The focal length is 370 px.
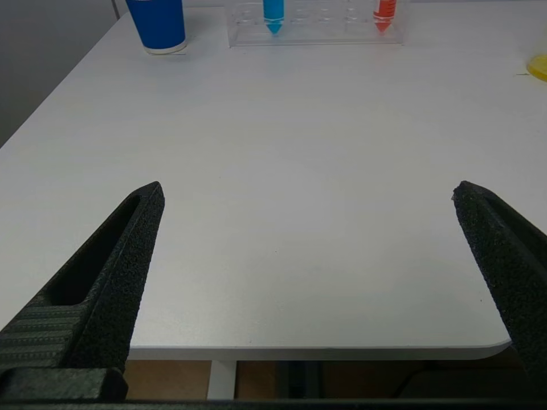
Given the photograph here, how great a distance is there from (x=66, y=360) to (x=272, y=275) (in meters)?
0.209

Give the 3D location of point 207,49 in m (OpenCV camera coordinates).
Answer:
(-0.093, -0.221, 0.521)

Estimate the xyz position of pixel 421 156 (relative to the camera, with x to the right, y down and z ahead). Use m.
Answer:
(0.145, -0.048, 0.355)

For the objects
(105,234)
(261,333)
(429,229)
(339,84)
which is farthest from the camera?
(339,84)

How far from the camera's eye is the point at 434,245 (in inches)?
11.15

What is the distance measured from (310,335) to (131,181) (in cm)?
22.0

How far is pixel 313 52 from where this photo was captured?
19.77 inches

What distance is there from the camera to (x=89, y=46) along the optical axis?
739 millimetres

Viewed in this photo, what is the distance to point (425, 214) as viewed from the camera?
0.305 metres

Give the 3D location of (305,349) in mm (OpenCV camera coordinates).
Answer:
(20, 91, 231)

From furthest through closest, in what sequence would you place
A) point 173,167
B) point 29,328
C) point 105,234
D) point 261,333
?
point 173,167
point 261,333
point 105,234
point 29,328

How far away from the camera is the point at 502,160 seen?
1.142 feet

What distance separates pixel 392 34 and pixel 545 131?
0.257 metres

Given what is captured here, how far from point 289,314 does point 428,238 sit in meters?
0.128

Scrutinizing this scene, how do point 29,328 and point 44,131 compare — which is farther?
point 44,131

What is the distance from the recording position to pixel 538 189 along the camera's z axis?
321mm

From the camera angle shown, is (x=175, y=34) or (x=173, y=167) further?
(x=175, y=34)

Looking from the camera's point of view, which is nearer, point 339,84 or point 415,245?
point 415,245

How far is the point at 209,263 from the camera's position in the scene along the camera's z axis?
0.281 meters

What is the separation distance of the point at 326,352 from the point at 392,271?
0.079m

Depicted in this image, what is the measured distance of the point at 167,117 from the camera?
1.379ft

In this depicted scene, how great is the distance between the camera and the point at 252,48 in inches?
20.34

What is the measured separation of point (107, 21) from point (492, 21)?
0.671m
